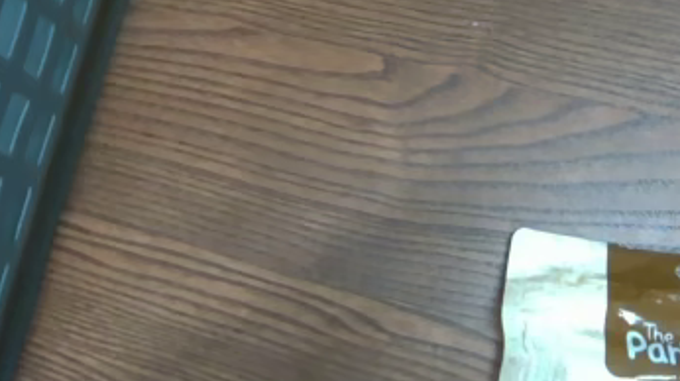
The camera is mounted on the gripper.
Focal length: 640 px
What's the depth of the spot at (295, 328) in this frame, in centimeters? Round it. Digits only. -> 32
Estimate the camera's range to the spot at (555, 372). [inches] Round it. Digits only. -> 11
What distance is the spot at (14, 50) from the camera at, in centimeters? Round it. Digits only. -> 27
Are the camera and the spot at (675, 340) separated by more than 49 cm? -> no
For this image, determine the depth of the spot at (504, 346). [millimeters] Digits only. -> 294
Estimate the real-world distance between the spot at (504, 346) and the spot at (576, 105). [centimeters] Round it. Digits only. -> 12
